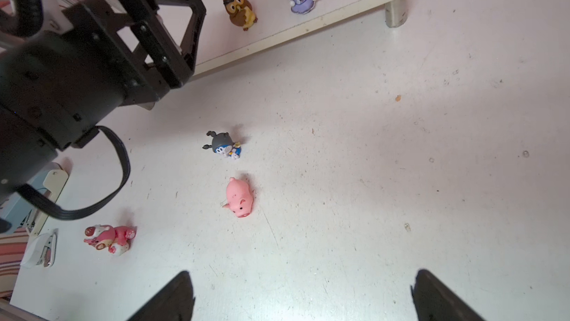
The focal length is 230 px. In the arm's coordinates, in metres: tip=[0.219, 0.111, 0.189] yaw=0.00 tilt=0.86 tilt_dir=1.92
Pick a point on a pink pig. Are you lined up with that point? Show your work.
Pink pig: at (239, 197)
Spot straight below the gripper: (365, 254)
Gap right in the picture: about -0.153 m
Gap up in the picture: about 0.061 m
Picture right, in the arm's axes = (cos(yaw), sin(yaw)) = (cos(0.00), sin(0.00)) = (1.000, 0.000)
Picture up, in the arm's axes = (-sin(yaw), cos(yaw)) = (0.000, 1.000)
Move = gap right * picture right + gap up * picture up = -0.153 * (1.000, 0.000) + 0.061 * (0.000, 1.000) = (-0.153, 0.061) m
New position = tip + move = (0.219, 0.111) + (-0.153, 0.061) = (0.066, 0.172) m
Length of the move = sqrt((-0.153)^2 + 0.061^2) = 0.165 m
Lined up (within 0.02 m)? 0.165 >= 0.02, so no
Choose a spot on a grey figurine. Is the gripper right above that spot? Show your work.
Grey figurine: at (228, 148)
Spot straight below the gripper: (365, 254)
Gap right in the picture: about -0.175 m
Gap up in the picture: about 0.126 m
Picture right, in the arm's axes = (cos(yaw), sin(yaw)) = (cos(0.00), sin(0.00)) = (1.000, 0.000)
Picture up, in the arm's axes = (-sin(yaw), cos(yaw)) = (0.000, 1.000)
Move = gap right * picture right + gap up * picture up = -0.175 * (1.000, 0.000) + 0.126 * (0.000, 1.000) = (-0.175, 0.126) m
New position = tip + move = (0.219, 0.111) + (-0.175, 0.126) = (0.044, 0.237) m
Length of the move = sqrt((-0.175)^2 + 0.126^2) = 0.216 m
Lined up (within 0.02 m)? 0.216 >= 0.02, so no
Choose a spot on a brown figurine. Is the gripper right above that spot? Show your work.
Brown figurine: at (237, 5)
Spot straight below the gripper: (365, 254)
Gap right in the picture: about -0.118 m
Gap up in the picture: about 0.267 m
Picture right, in the arm's axes = (cos(yaw), sin(yaw)) = (cos(0.00), sin(0.00)) = (1.000, 0.000)
Picture up, in the arm's axes = (-sin(yaw), cos(yaw)) = (0.000, 1.000)
Move = gap right * picture right + gap up * picture up = -0.118 * (1.000, 0.000) + 0.267 * (0.000, 1.000) = (-0.118, 0.267) m
New position = tip + move = (0.219, 0.111) + (-0.118, 0.267) = (0.101, 0.378) m
Length of the move = sqrt((-0.118)^2 + 0.267^2) = 0.292 m
Lined up (within 0.02 m)? 0.292 >= 0.02, so no
